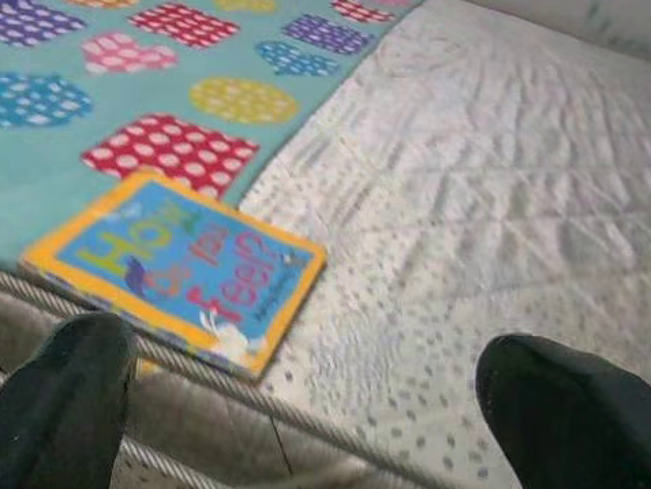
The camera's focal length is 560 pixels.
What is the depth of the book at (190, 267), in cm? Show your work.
True span ~ 18.7 cm
Edge pixels: (79, 214), (292, 317)
Span in pixels = sqrt((292 - 79)**2 + (317 - 214)**2) = 237 px
Depth = focal length * true span / span in pixels = 560 * 18.7 / 237 = 44.2 cm
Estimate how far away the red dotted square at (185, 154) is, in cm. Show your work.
True span ~ 13.9 cm
Edge pixels: (105, 139), (244, 166)
Span in pixels = sqrt((244 - 105)**2 + (166 - 139)**2) = 142 px
Depth = focal length * true span / span in pixels = 560 * 13.9 / 142 = 54.8 cm
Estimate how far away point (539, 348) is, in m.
0.088
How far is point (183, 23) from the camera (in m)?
0.822
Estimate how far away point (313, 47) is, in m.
0.867
